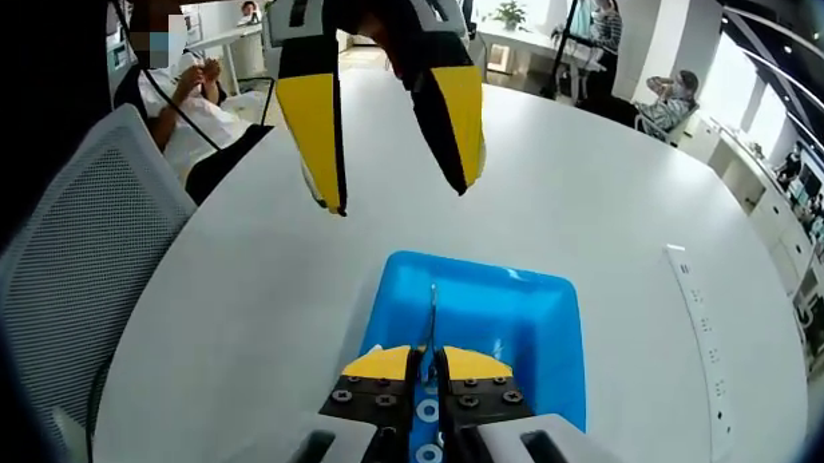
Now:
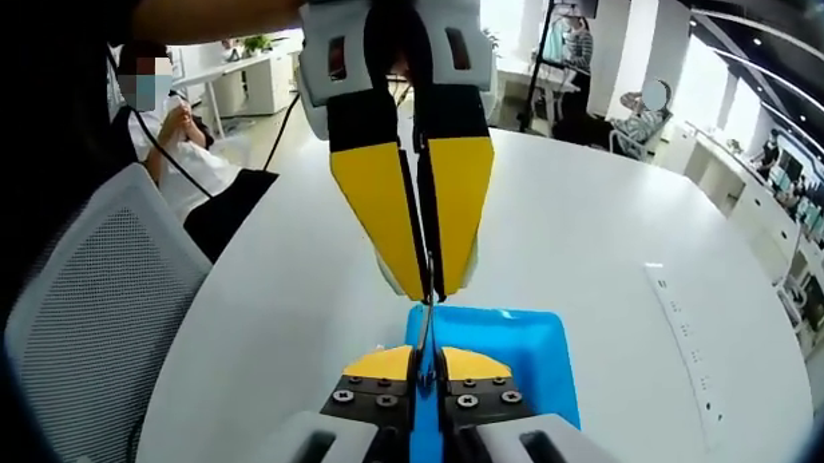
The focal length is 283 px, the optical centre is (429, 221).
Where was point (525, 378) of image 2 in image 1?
[529, 354]
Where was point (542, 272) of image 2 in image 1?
[556, 237]
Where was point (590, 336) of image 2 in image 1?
[605, 314]
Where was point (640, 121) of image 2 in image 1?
[666, 108]
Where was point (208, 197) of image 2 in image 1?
[215, 150]
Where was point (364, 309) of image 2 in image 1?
[353, 259]
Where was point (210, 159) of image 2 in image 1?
[220, 114]
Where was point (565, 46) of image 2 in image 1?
[593, 25]
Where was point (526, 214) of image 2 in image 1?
[543, 175]
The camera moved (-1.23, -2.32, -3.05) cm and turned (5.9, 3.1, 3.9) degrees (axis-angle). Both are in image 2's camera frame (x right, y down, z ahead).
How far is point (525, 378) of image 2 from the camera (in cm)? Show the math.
Match in image 1: (529, 354)
Lens distortion: too large to triangulate
Depth ≈ 20.5 cm
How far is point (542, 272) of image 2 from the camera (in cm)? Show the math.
Match in image 1: (556, 237)
Lens distortion: too large to triangulate
Depth ≈ 31.0 cm
